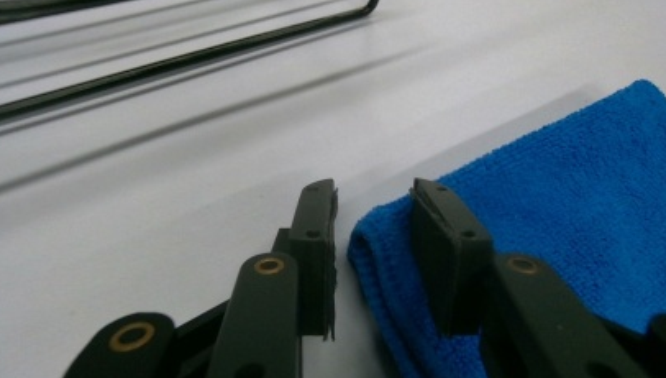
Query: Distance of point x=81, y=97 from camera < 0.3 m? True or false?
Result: true
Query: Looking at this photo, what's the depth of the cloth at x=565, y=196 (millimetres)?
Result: 108 mm
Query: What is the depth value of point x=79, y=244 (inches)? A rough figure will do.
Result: 4 in
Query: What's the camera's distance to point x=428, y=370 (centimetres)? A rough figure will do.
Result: 8 cm
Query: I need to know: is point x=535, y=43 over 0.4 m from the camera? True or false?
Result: false
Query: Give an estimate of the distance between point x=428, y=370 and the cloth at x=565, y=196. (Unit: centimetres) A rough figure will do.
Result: 7 cm
